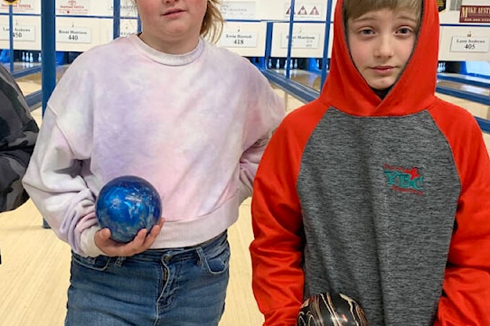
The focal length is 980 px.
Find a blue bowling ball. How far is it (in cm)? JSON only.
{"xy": [127, 207], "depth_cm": 168.0}
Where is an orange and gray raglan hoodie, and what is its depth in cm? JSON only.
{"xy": [384, 237], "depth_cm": 171.1}
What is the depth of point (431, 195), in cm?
169.8
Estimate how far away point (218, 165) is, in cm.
185.9
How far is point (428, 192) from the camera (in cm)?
169.9
